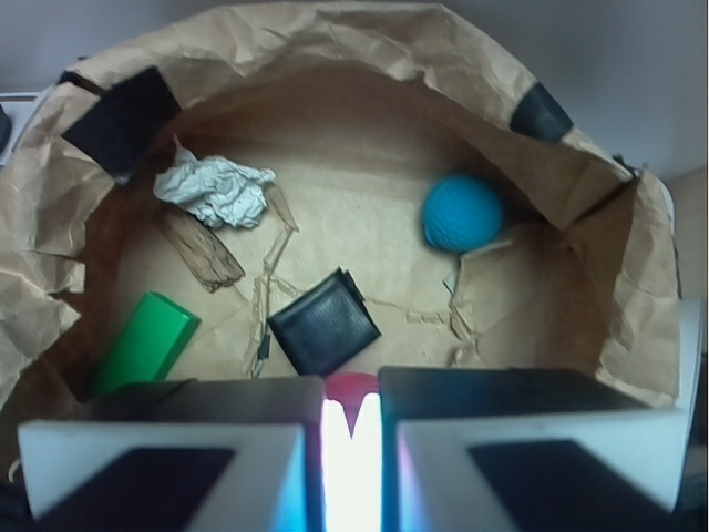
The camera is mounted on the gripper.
Is the black square wallet wider than a width of 0.1m? Answer: no
The teal-blue ball is the destination. Which way should the green block located at (x=144, y=341) be pushed: left or right? Answer: right
Looking at this image, is the teal-blue ball placed to the right or the left of the brown wood scrap? Answer: right
Pick the whitish-grey paper wad as your reference: is the teal-blue ball to the left or to the right in the frame? Answer: right
For a robot that picked up the whitish-grey paper wad, which way would it carry it to reach the black square wallet, left or right in the frame? Answer: right
To get to the black square wallet, does the teal-blue ball need to travel up or down in the frame? Answer: down
In the image, should the whitish-grey paper wad move up or down to reach the black square wallet? Answer: down
If the robot picked up the teal-blue ball and carried it over to the green block located at (x=144, y=341), would it move up or down in the image? Answer: down
